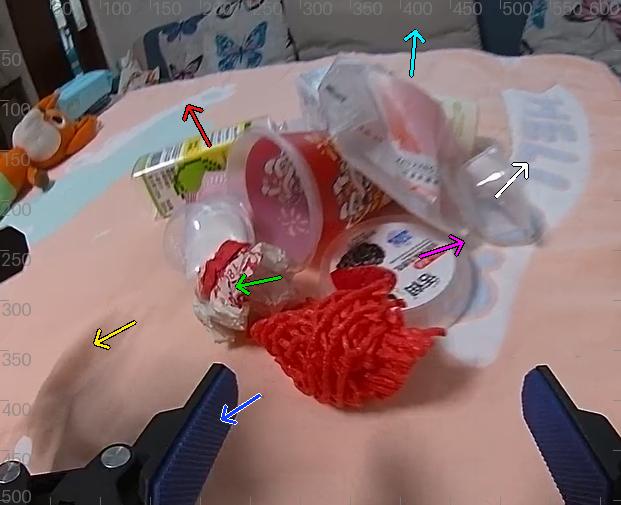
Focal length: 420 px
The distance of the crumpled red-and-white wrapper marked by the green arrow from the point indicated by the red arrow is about 20 inches.
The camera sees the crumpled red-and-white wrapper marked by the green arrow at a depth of 9 inches.
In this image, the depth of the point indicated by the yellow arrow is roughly 11 inches.
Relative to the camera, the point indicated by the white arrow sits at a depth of 13 inches.
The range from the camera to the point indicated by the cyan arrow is 42 inches.
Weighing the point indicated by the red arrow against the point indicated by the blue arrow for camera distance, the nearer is the point indicated by the blue arrow.
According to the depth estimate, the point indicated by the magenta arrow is 10 inches from the camera.
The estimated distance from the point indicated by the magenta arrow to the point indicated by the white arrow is 5 inches.
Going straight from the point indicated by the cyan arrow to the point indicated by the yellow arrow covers 45 inches.
